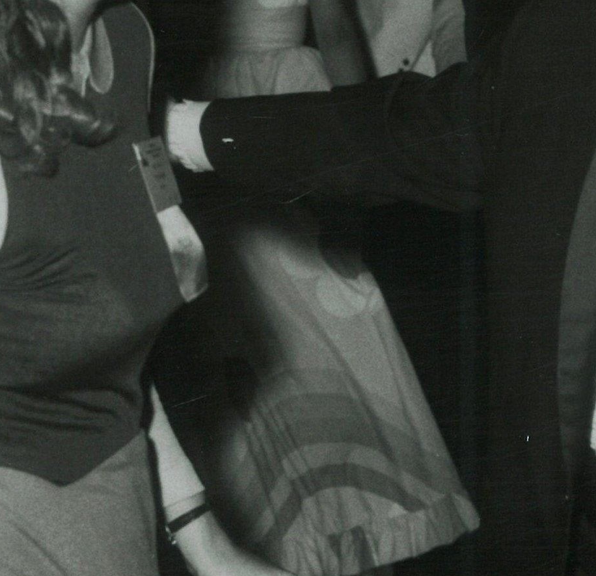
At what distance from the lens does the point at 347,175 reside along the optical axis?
258 cm

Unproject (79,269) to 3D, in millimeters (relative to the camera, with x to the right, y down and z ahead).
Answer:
(-214, -18, 1903)

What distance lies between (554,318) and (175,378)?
201 cm

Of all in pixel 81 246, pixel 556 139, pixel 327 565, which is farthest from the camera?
pixel 327 565

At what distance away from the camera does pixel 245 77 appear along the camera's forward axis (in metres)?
4.44

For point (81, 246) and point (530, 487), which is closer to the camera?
point (81, 246)

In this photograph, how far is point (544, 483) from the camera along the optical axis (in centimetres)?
236

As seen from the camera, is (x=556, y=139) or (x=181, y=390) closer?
(x=556, y=139)

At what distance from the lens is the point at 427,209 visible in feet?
22.8

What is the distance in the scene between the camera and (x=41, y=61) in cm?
187

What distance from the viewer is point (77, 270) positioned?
1902mm

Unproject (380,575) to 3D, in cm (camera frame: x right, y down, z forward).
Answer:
(18, 63, 425)

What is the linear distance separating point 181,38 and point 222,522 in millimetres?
1114

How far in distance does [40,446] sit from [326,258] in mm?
2327

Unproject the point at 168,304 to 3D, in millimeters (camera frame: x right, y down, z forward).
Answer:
(-134, 17, 2019)

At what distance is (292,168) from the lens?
8.38 feet

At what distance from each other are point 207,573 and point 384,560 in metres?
1.88

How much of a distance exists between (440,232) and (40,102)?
16.2 feet

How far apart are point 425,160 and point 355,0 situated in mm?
3078

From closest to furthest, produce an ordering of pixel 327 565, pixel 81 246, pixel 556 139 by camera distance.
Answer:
pixel 81 246
pixel 556 139
pixel 327 565

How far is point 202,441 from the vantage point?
13.6ft

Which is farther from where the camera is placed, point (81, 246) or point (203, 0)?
point (203, 0)

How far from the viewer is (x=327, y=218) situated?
428 centimetres
